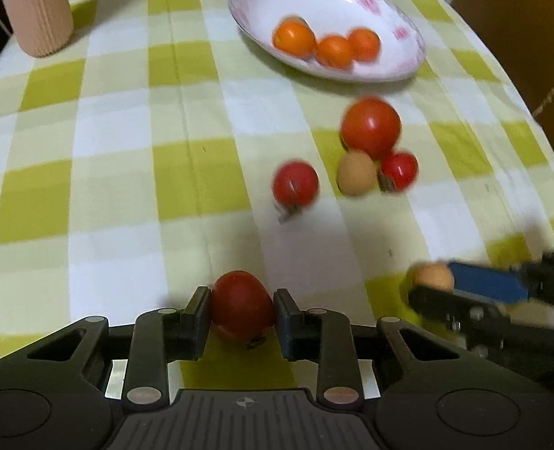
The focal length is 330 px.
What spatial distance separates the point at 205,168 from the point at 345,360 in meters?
0.161

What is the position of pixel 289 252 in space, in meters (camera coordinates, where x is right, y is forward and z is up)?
(0.007, 0.196, -0.016)

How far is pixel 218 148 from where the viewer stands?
0.217 metres

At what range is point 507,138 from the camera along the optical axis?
0.284m

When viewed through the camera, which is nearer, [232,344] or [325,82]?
[232,344]

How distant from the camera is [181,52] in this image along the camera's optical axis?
25.1 cm

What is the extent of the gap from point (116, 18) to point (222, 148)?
0.201 meters

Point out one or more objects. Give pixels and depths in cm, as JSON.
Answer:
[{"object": "small red tomato", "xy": [241, 311], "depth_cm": 13.9}]

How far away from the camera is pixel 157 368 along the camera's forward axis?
70mm

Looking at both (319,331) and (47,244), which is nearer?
(319,331)

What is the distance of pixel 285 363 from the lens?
0.168 metres

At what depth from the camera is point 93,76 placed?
0.735ft

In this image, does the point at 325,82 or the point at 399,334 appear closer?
the point at 399,334

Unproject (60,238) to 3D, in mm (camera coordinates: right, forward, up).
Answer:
(-128, 169, -8)

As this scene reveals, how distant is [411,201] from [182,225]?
0.158 m

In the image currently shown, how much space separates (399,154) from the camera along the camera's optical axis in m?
0.216

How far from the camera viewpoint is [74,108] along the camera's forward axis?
20.8cm

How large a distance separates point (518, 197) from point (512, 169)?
3.2cm
